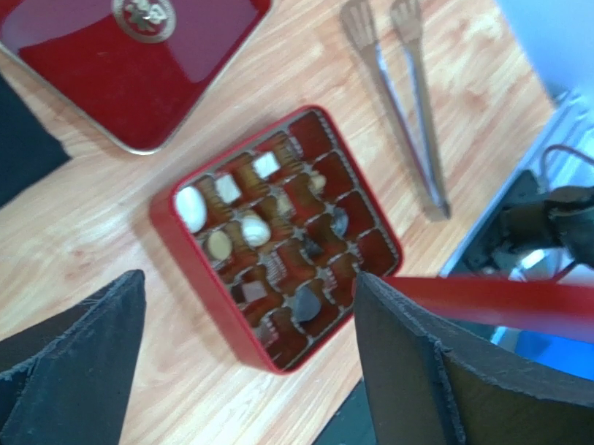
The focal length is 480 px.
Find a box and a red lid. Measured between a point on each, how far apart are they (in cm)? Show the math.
Box: at (324, 238), depth ≈ 45.5 cm
Red lid: at (129, 28), depth ≈ 41.8 cm
Offset across the image ≈ 25.7 cm
Depth offset = 45.5 − 41.8 = 3.7 cm
Straight-line distance = √(offset across the image² + depth offset²) = √(25.7² + 3.7²) = 26.0 cm
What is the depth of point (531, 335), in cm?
60.2
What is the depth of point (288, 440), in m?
0.446
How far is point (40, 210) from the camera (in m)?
0.368
